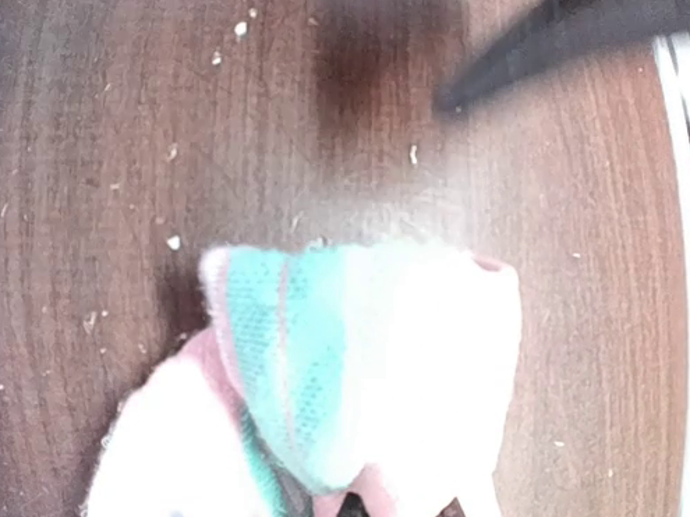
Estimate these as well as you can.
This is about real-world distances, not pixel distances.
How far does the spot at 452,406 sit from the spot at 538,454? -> ~3.5in
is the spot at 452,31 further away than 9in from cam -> no
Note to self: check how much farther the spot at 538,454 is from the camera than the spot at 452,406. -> ~2.5in
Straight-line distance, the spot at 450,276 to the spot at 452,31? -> ~4.2in
